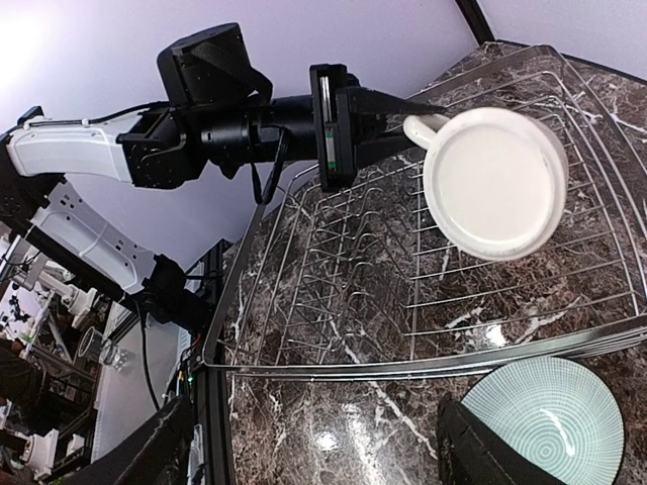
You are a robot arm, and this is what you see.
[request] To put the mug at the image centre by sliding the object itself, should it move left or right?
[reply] Left
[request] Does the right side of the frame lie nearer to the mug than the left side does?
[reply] Yes
